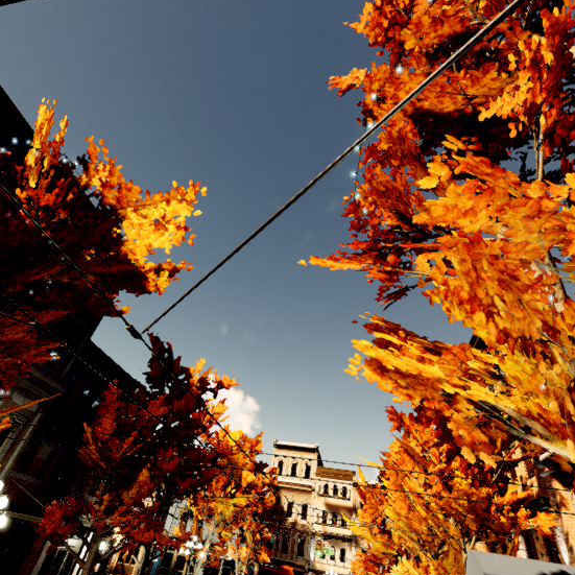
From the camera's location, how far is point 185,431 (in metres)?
14.5

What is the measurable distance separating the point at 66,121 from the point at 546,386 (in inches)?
400

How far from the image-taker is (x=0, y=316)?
29.2 ft

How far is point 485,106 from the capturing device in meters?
6.50

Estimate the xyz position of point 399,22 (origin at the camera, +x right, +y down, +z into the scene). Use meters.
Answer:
(2.45, -5.83, 7.21)

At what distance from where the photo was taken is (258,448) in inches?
914

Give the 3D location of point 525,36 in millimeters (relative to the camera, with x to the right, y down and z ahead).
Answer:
(3608, -3824, 5013)

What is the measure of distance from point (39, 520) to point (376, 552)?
1729 cm

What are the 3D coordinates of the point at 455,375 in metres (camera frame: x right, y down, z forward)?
(2.31, 1.20, 4.66)

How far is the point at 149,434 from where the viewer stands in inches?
520

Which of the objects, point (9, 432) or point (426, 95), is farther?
point (9, 432)

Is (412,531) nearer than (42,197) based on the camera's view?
No

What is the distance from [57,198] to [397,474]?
16.7 m

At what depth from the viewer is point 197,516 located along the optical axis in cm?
2024

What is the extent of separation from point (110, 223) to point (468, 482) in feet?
38.9

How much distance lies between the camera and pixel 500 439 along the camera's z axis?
12.2m

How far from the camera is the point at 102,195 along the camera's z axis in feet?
25.7

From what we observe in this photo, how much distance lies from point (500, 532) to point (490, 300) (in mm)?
12399

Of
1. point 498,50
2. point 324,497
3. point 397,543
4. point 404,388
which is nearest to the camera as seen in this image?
point 404,388

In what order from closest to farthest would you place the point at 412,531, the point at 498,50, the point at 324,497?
1. the point at 498,50
2. the point at 412,531
3. the point at 324,497

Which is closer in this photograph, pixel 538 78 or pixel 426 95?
pixel 538 78

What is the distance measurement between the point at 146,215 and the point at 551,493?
15.9m

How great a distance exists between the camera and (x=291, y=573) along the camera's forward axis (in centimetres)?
3160
